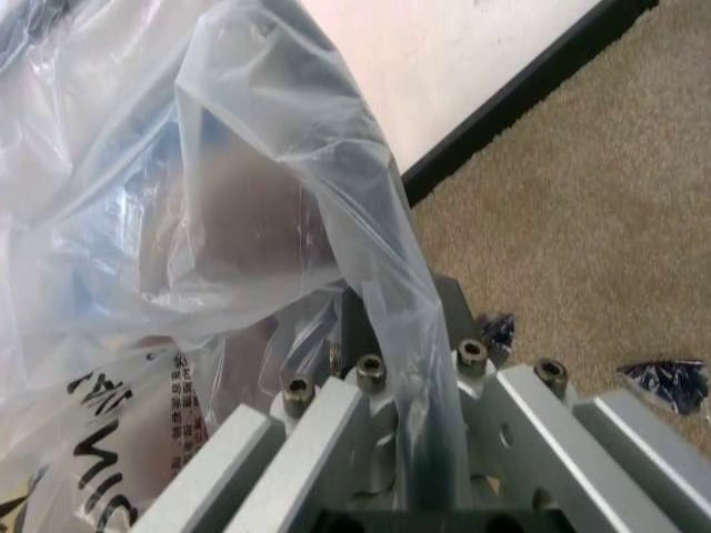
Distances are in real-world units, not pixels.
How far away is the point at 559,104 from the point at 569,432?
1.545ft

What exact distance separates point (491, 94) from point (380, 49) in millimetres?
164

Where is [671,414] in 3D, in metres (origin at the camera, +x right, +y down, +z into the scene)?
(0.279, 0.095, 0.312)

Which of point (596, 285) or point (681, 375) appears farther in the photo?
point (596, 285)

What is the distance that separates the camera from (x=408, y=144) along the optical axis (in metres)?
0.45

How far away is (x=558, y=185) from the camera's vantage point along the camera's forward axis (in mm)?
421

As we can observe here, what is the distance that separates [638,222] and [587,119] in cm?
11.3

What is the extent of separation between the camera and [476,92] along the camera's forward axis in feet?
1.41

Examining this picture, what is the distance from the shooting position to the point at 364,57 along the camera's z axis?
36.0 cm

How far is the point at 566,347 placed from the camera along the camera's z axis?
370mm

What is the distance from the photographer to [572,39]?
421 mm

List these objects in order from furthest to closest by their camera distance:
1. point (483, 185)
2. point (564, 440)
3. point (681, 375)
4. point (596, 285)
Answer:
point (483, 185) > point (596, 285) > point (681, 375) > point (564, 440)

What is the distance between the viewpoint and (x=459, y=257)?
1.506 feet

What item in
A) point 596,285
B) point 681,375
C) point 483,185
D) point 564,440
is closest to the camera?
point 564,440

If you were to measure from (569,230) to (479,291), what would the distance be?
0.359ft

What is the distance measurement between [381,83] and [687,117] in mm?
317

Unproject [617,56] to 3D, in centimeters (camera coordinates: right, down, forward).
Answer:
(31.5, -19.0, 42.4)

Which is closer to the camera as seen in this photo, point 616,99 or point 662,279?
point 662,279

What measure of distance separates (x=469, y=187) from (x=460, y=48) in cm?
13.8

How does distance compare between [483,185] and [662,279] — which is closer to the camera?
[662,279]

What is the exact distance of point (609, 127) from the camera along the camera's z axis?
0.41 metres

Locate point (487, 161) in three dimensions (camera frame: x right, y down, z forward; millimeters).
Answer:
(177, -107, 474)

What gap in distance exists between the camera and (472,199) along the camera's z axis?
0.47 meters
